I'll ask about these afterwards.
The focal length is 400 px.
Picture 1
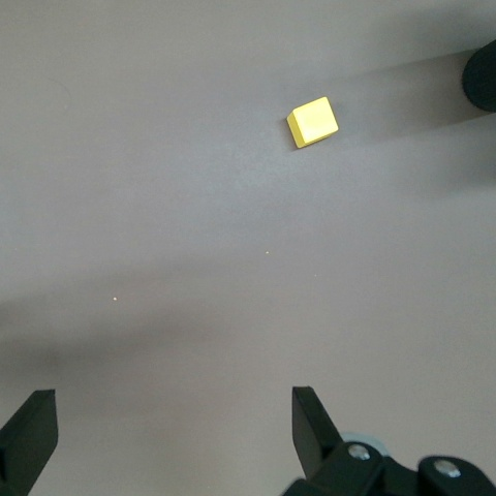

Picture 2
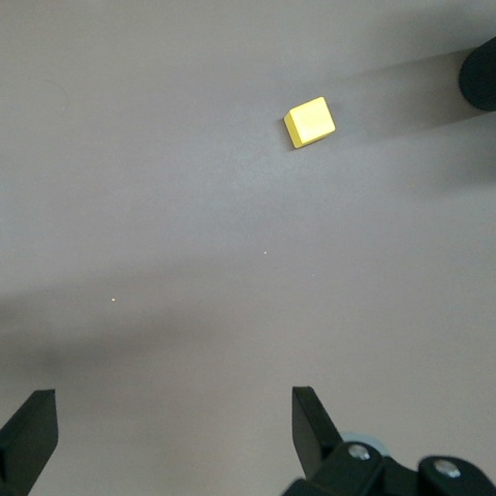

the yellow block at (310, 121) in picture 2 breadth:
6cm
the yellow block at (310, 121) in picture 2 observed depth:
55cm
